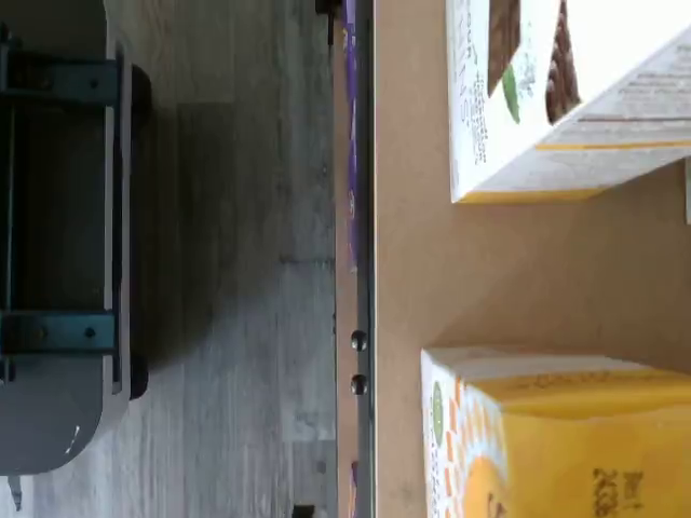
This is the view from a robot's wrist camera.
How long would a straight line from the white carton at [561, 97] to the surface at [620, 212] be? No need to be exact. Reply in plain English. Around 14 cm, point to point.
How long would a straight line from the surface at [299, 315] to the surface at [544, 273] be? No need to be exact. Reply in plain English. Around 75 cm, point to point.
How long would a straight line from the surface at [412, 79] to the surface at [472, 144] be? No need to be exact. Reply in plain English. Around 6 cm, point to point.
How long would a straight line from the surface at [76, 31] to the surface at [309, 398] be? No need to be exact. Reply in plain English. Around 58 cm, point to point.
So how far away from us is the surface at [544, 273] in this picture? No need to be exact. Reply in plain English. Maybe 26 cm.
Of the surface at [412, 79] and the white carton at [561, 97], which has the smaller depth? Reply in plain English. The white carton at [561, 97], by the look of it.
